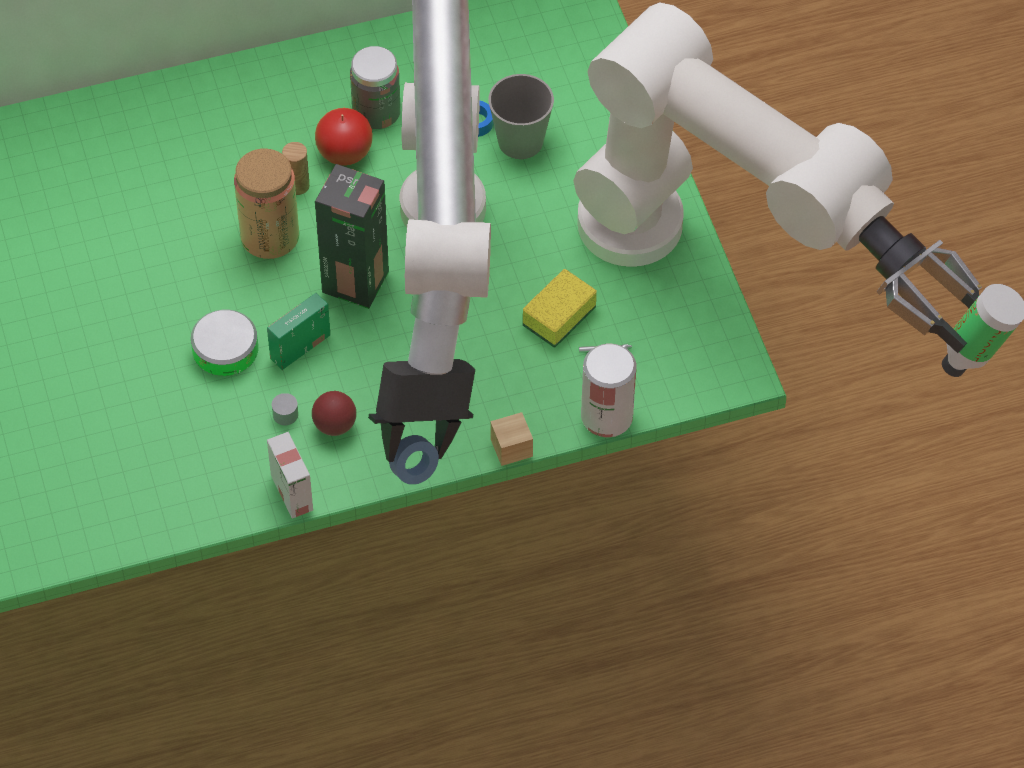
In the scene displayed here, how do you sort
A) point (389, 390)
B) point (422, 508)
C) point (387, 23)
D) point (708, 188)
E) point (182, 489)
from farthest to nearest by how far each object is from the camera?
point (708, 188) > point (422, 508) > point (387, 23) > point (182, 489) > point (389, 390)

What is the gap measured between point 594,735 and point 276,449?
84.4 cm

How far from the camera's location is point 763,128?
3.711 m

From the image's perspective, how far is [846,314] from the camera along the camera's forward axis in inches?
188.32

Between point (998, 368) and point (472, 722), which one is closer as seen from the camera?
point (472, 722)

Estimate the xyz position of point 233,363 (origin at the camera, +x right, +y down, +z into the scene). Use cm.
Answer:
(-35.4, -2.6, 390.8)

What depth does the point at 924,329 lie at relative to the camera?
3.662m

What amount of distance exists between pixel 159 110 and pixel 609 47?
733mm

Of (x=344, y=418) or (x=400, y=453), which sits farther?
(x=344, y=418)

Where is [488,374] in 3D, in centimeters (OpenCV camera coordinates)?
(-3.0, -1.2, 393.6)

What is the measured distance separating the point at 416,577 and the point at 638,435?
0.733 m

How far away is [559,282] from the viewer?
396.9cm

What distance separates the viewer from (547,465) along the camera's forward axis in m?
3.882

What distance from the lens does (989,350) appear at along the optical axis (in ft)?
12.007

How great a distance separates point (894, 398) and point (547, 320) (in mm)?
939

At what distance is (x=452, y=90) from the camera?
140.99 inches

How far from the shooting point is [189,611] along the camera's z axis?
448.8 cm
